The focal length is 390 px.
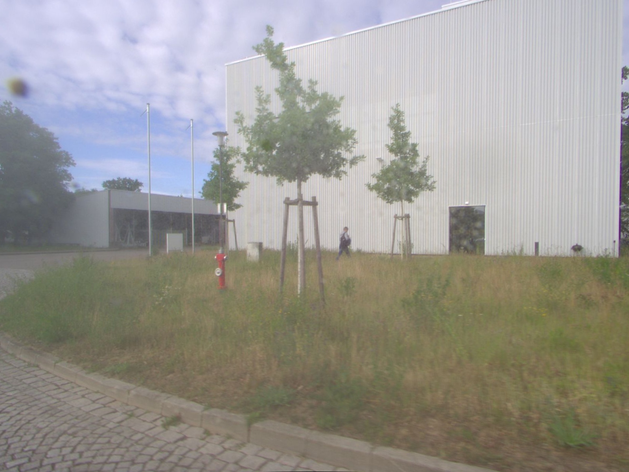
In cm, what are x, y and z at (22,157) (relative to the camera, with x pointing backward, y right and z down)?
(-3211, -2439, -628)

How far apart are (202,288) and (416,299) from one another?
19.1 ft

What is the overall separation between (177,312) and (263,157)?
3.17m

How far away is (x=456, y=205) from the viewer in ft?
76.5

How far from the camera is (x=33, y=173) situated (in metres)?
31.8

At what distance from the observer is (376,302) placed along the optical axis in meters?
7.33

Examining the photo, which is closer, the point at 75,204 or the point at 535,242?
the point at 535,242

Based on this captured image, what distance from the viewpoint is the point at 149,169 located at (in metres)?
20.6

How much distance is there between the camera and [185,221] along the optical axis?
53.6m

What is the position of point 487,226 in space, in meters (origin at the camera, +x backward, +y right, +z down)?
(-22.55, 10.05, -0.54)

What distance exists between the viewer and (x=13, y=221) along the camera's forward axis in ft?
122

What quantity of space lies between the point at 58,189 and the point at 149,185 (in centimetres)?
2514

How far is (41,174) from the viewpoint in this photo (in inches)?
1424

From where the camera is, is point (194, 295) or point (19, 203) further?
point (19, 203)

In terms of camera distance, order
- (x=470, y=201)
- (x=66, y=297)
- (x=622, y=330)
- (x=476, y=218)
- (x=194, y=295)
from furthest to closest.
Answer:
(x=476, y=218), (x=470, y=201), (x=194, y=295), (x=66, y=297), (x=622, y=330)

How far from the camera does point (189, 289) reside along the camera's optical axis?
993cm

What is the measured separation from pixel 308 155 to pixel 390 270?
21.1ft

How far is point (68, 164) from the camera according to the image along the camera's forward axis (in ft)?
147

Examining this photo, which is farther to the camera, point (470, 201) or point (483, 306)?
point (470, 201)

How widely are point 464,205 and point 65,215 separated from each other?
39.7 metres

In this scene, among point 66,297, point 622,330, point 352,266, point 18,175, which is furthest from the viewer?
point 18,175

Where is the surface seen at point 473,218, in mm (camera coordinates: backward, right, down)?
(-23023, 9433, -992)

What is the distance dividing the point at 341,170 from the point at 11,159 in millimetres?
34823
